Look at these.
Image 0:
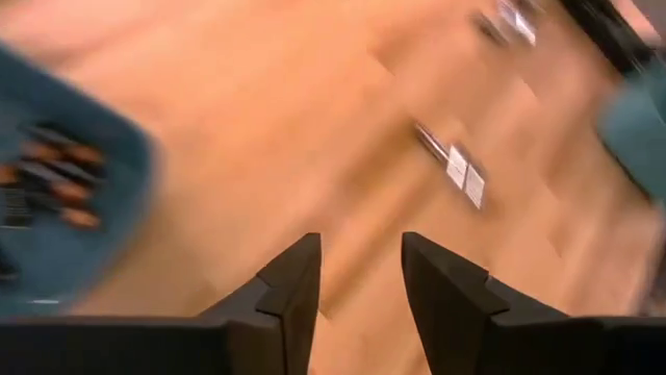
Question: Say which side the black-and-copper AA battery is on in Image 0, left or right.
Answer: Left

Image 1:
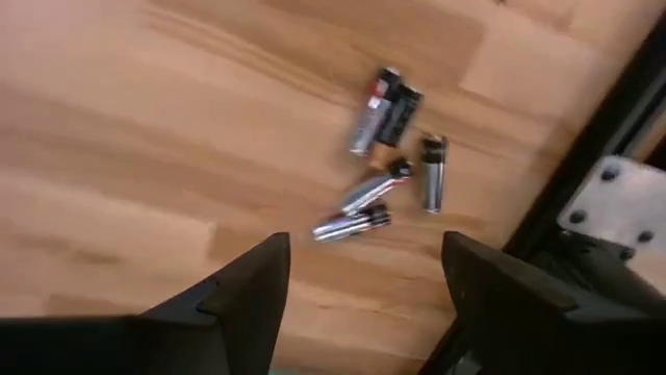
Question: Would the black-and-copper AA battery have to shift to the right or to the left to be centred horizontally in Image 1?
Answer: Left

